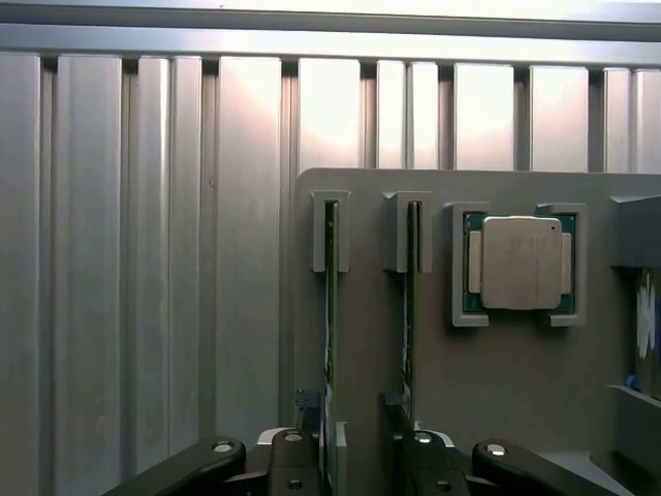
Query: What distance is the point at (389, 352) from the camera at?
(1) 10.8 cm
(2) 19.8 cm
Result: (2) 19.8 cm
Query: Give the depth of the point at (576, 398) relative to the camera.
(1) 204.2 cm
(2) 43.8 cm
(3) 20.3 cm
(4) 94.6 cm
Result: (3) 20.3 cm
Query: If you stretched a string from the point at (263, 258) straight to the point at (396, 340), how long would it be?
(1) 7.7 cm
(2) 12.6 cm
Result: (1) 7.7 cm
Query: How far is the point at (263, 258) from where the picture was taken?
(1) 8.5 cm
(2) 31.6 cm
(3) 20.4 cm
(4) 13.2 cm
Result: (3) 20.4 cm
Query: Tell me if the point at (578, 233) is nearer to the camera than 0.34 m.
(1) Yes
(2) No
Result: (1) Yes
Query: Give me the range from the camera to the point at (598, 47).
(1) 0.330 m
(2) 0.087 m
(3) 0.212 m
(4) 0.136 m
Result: (3) 0.212 m
